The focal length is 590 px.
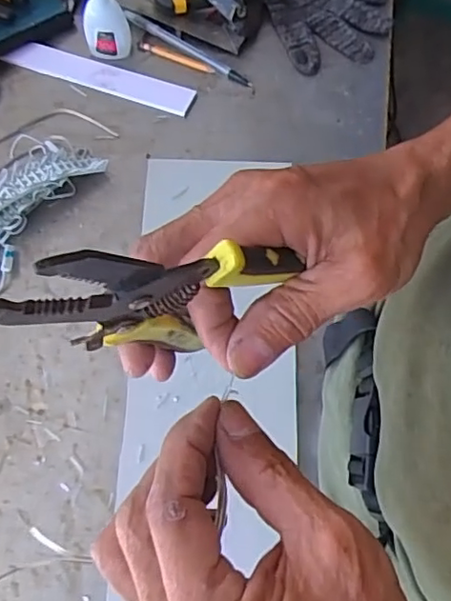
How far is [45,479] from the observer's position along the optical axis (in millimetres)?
474

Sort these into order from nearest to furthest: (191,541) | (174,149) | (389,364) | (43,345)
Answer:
1. (191,541)
2. (389,364)
3. (43,345)
4. (174,149)

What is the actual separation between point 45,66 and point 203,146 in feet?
0.610

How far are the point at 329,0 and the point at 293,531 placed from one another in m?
0.577

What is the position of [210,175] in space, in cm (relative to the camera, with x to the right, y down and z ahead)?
(-1.5, -11.9, 56.0)

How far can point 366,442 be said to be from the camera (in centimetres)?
32.5

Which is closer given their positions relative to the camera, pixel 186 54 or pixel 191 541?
pixel 191 541

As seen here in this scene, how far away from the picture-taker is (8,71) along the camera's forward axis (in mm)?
592

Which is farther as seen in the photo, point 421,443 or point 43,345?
point 43,345

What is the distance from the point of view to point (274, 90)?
58.8 cm

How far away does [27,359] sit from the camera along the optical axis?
50.3 cm

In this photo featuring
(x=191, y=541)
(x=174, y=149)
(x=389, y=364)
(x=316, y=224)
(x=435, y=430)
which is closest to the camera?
(x=191, y=541)

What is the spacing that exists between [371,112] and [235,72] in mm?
144

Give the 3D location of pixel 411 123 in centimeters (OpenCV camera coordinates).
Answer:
(45.3, -43.3, 142.7)

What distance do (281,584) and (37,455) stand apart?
1.055 feet

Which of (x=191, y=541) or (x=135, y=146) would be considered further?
(x=135, y=146)

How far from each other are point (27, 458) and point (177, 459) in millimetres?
301

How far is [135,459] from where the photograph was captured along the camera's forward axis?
1.542 feet

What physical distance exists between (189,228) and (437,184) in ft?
0.349

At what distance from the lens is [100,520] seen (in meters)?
0.465

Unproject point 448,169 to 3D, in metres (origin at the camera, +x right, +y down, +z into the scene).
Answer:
(0.097, -0.057, 0.256)

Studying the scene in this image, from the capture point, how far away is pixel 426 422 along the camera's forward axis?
0.284 m

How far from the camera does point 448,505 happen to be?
0.271 m
